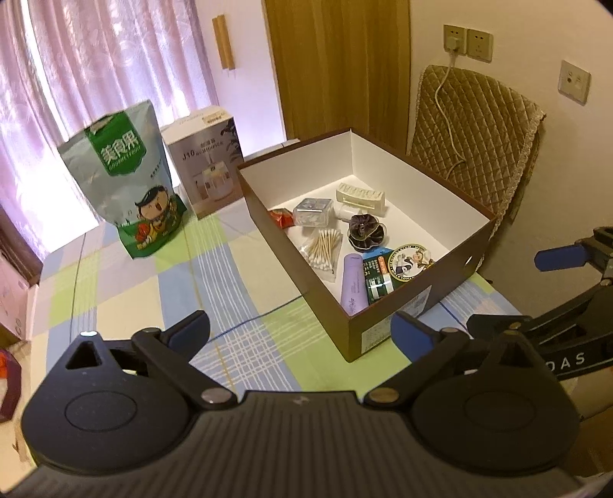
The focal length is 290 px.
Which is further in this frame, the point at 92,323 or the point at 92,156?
the point at 92,323

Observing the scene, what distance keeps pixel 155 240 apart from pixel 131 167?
0.477ft

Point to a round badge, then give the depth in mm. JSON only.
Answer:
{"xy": [410, 262], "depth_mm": 383}

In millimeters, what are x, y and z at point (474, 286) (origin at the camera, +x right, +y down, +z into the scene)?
(255, 62, 361)

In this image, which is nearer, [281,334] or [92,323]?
[281,334]

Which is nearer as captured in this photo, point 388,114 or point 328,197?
point 328,197

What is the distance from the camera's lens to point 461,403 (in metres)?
0.051

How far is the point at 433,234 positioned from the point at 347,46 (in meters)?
0.572

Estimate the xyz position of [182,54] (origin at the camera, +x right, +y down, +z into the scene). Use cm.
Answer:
(-55.3, -88.8, 103.8)

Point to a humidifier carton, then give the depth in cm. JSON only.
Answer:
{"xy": [209, 168], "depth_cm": 49.6}

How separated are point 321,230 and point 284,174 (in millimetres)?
136

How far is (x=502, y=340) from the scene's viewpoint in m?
0.075

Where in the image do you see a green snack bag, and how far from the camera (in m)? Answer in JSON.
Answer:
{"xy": [127, 184], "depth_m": 0.409}

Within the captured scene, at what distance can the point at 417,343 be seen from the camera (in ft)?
0.325

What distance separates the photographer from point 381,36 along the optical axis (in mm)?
658

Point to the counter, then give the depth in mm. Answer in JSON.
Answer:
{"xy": [127, 291], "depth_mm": 437}

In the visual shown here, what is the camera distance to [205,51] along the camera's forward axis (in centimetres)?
106.0

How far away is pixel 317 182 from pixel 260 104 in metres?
0.413

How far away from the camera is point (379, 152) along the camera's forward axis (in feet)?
1.539

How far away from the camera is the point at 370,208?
47.6cm

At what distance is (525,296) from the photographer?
74.5 cm

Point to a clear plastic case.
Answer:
[312, 212]
